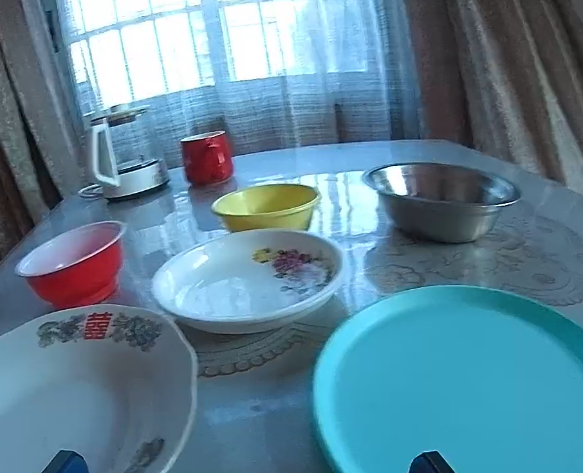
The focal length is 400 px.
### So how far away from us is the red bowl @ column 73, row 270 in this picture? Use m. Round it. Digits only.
0.30

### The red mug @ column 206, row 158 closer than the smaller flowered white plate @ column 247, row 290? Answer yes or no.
No.

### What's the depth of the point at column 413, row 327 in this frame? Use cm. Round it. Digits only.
25

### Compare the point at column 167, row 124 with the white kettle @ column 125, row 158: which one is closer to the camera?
white kettle @ column 125, row 158

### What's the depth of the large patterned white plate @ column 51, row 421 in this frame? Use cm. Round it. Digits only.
19

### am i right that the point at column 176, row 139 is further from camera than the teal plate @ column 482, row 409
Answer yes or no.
Yes.

